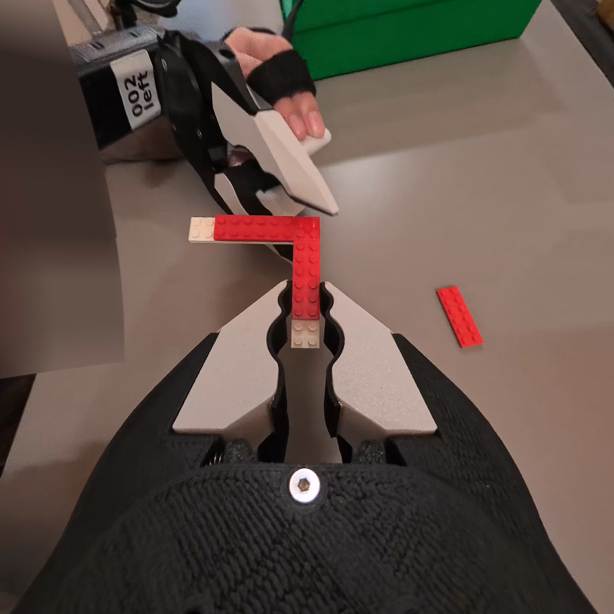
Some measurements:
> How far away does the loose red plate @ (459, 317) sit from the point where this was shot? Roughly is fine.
About 20 cm from the camera.
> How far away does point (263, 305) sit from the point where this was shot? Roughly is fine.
About 11 cm from the camera.
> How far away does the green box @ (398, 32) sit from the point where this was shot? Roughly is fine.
About 29 cm from the camera.
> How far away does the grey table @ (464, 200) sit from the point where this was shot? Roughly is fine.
About 24 cm from the camera.
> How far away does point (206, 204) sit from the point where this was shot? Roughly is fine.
About 28 cm from the camera.
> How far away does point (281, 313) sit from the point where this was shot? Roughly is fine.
About 11 cm from the camera.
